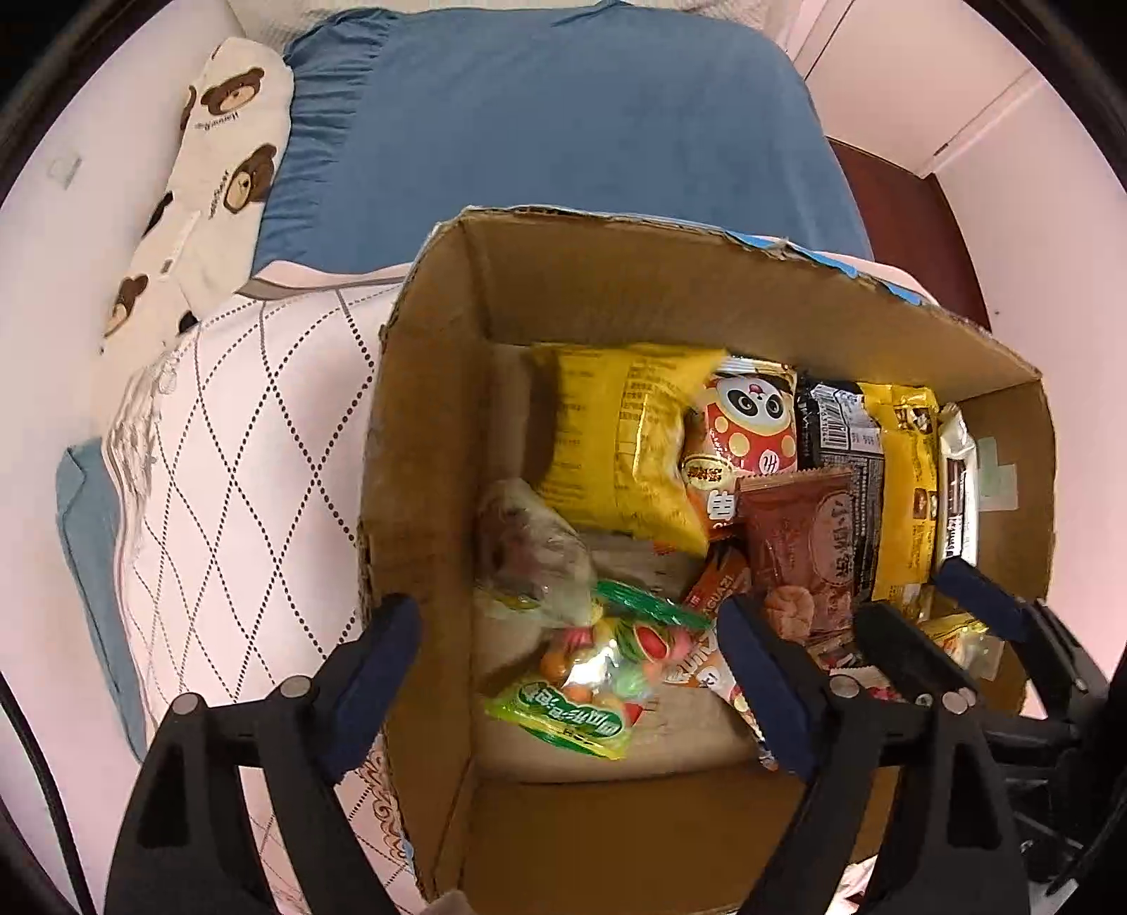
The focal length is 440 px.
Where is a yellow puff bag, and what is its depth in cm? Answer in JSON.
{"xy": [612, 474], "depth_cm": 16.6}
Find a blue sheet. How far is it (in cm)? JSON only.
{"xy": [675, 147], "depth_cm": 53.3}
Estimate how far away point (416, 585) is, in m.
0.13
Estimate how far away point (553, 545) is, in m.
0.17
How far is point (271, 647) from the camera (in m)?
0.20
